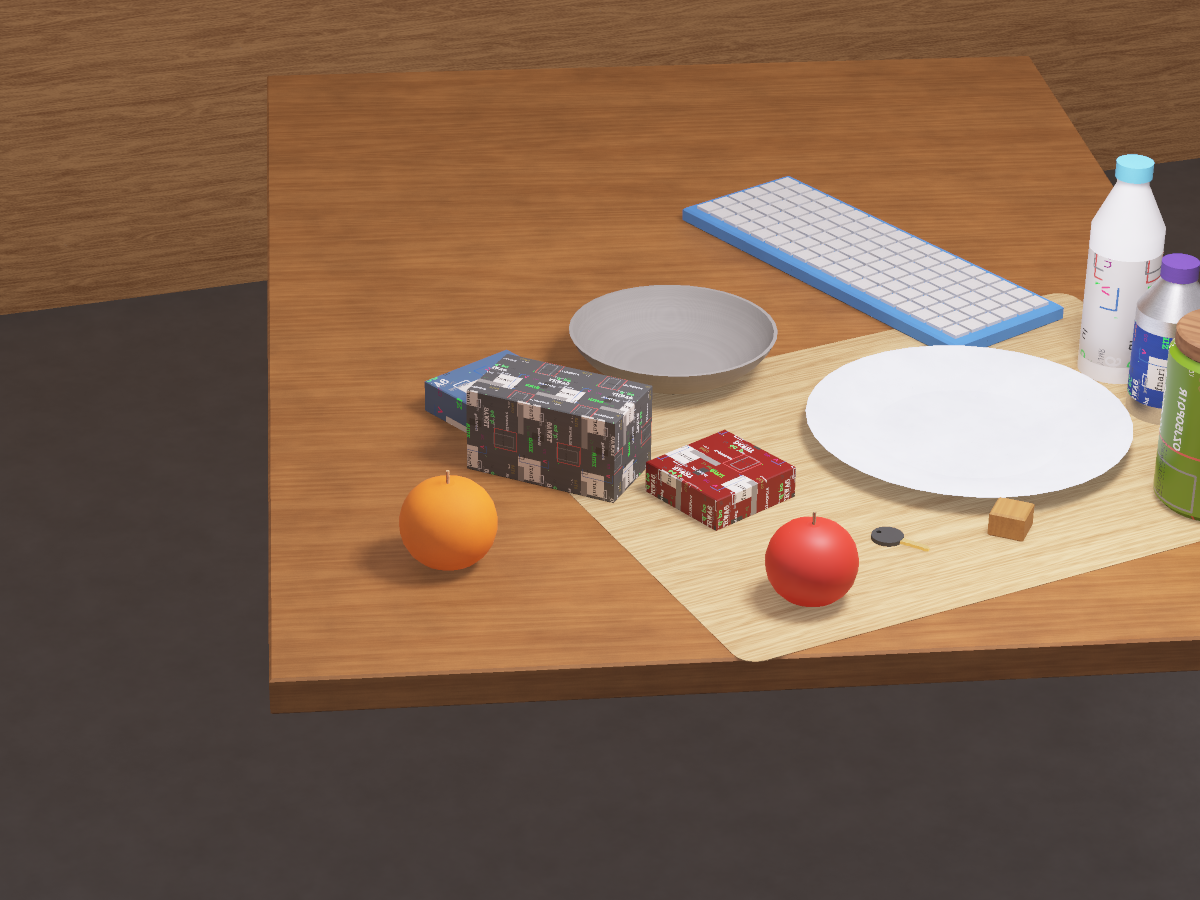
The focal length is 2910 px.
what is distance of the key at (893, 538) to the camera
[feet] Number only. 7.1
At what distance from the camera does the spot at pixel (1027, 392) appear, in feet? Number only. 7.8
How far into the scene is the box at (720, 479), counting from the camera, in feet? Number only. 7.2
